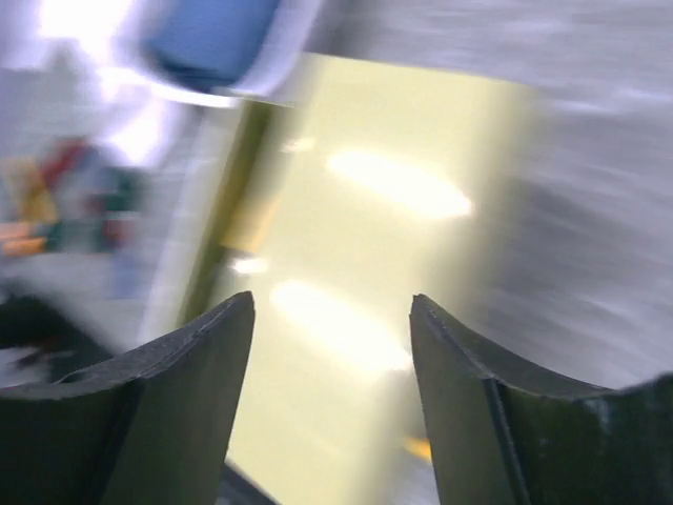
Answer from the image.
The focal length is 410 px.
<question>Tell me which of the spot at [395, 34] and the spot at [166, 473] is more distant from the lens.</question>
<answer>the spot at [395, 34]</answer>
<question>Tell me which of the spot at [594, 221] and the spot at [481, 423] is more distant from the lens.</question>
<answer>the spot at [594, 221]</answer>
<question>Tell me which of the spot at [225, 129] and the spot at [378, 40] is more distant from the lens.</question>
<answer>the spot at [378, 40]</answer>
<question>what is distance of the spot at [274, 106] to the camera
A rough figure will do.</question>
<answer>37 centimeters</answer>
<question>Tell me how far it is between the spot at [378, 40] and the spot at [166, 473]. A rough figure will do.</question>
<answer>48 centimeters</answer>
